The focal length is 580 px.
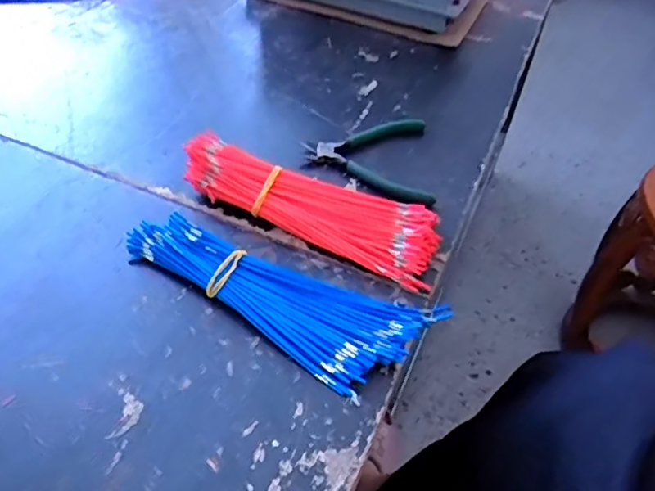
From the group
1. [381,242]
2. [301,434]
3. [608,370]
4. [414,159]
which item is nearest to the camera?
[301,434]

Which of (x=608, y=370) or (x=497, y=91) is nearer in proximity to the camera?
(x=608, y=370)

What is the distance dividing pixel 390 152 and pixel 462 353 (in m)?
0.609

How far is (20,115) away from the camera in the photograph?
2.080 feet

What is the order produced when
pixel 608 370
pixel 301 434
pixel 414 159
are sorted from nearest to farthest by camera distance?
pixel 301 434
pixel 608 370
pixel 414 159

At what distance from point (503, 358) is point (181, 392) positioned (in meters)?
0.828

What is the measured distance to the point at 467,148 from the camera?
0.649m

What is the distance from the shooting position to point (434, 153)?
635mm

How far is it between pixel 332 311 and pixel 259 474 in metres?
0.138

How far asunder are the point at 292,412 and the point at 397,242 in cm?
17.6

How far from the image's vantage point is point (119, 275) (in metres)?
0.492

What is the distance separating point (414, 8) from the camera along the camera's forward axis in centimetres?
80.0

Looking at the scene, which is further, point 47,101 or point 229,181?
point 47,101

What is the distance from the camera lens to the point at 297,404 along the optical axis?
42.2cm

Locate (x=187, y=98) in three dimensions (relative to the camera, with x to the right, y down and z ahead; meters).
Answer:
(-0.164, -0.173, 0.683)

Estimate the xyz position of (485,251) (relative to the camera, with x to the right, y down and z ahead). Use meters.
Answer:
(0.355, 0.014, 1.298)

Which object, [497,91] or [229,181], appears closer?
[229,181]

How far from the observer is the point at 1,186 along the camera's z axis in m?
0.551

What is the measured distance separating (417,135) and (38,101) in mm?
432

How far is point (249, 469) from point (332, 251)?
0.664ft

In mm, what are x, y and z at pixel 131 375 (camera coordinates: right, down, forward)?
(-146, 96, 431)

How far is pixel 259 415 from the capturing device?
414 millimetres

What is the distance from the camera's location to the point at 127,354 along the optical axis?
442 millimetres
